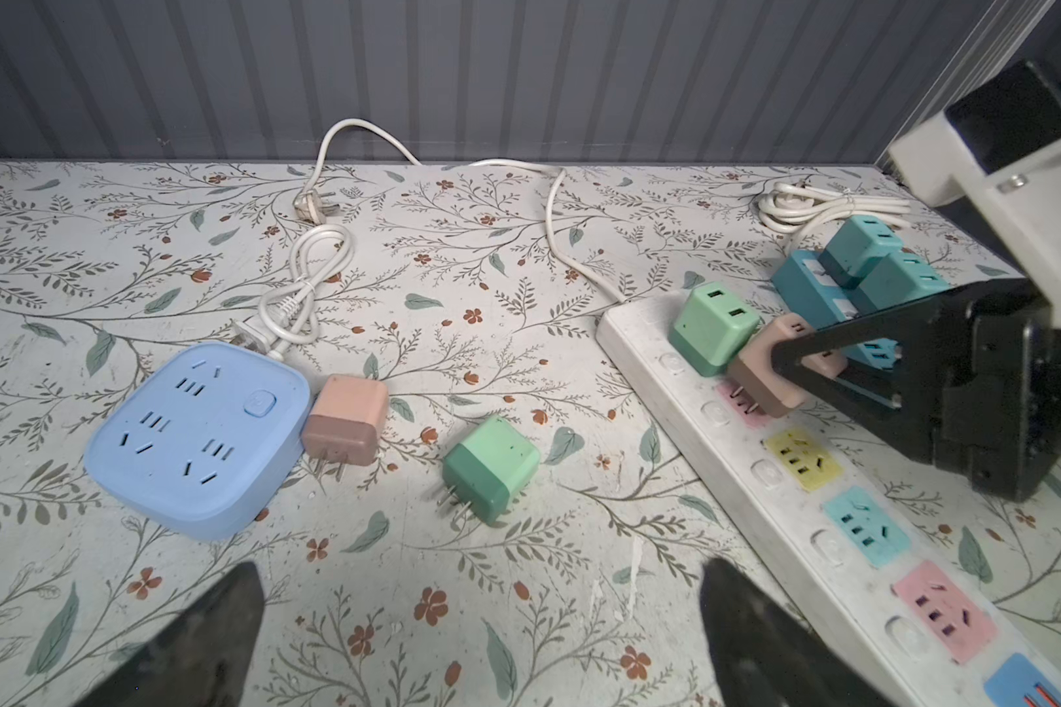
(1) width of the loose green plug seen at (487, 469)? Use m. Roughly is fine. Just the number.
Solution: 0.05
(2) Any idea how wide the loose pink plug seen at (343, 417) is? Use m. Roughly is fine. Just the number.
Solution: 0.04
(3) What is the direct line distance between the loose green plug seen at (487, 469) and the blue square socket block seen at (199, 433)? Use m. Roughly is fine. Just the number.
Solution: 0.16
